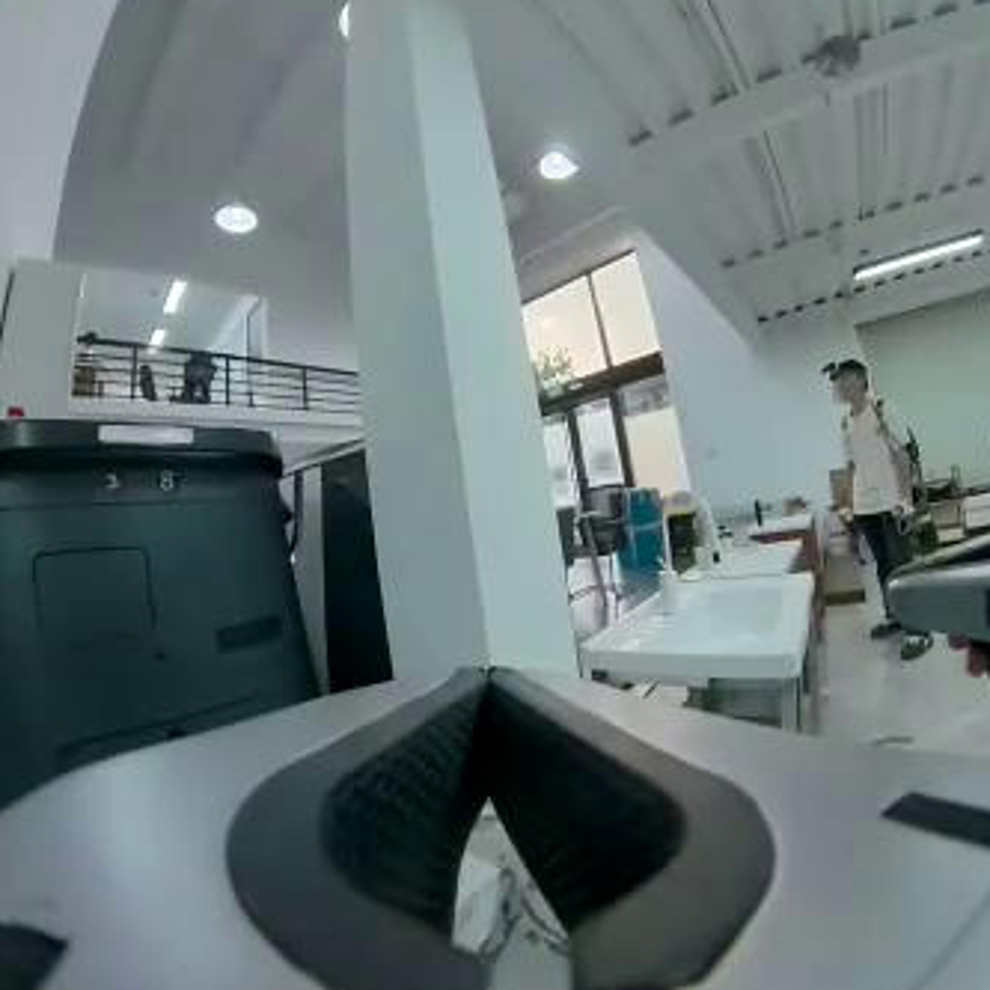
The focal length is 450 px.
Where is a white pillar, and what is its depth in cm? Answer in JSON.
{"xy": [450, 405], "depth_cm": 62.7}
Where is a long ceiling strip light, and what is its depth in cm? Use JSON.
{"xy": [872, 269], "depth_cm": 283.0}
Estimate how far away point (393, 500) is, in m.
0.72
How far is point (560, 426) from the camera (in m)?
6.23
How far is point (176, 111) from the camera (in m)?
2.86
